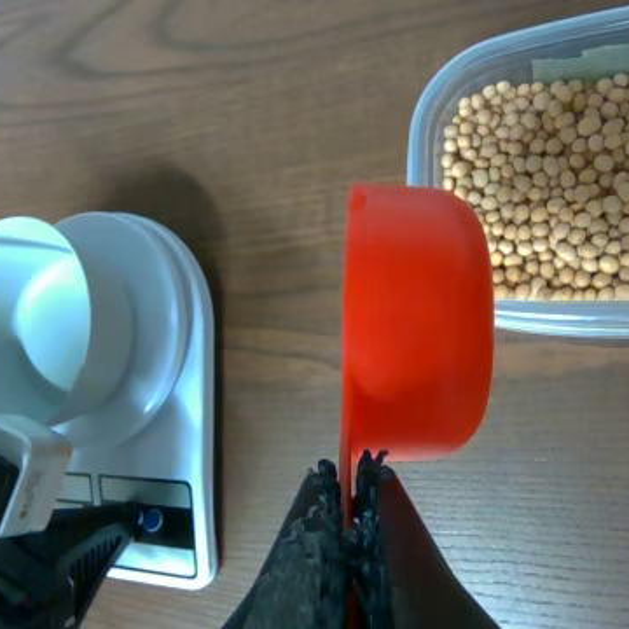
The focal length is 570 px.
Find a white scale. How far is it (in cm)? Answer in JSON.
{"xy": [142, 460], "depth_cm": 32.8}
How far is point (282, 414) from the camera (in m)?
0.321
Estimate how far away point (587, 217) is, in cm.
22.0
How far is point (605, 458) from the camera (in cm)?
25.8
